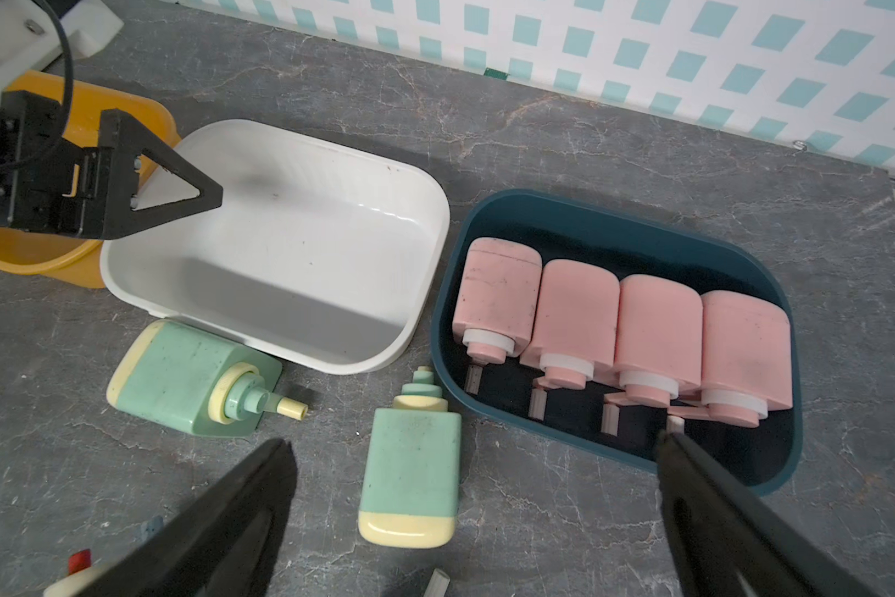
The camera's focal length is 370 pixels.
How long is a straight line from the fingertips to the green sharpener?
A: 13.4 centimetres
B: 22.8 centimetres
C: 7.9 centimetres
A: 13.4 centimetres

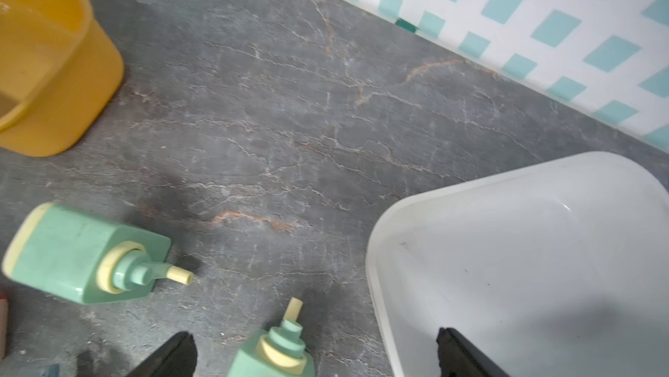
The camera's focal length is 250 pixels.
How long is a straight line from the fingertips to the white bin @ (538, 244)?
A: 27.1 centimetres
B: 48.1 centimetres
A: 27.1 centimetres

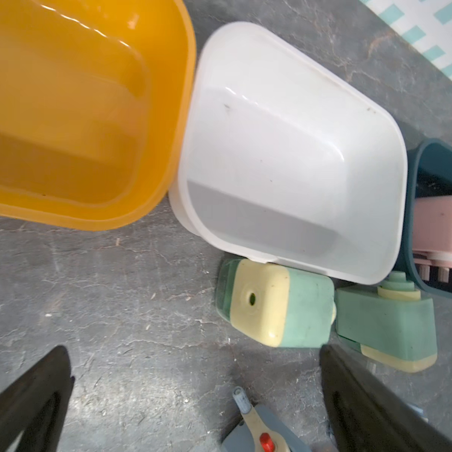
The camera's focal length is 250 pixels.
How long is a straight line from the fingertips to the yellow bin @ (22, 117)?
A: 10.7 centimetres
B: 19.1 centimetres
B: 19.1 centimetres

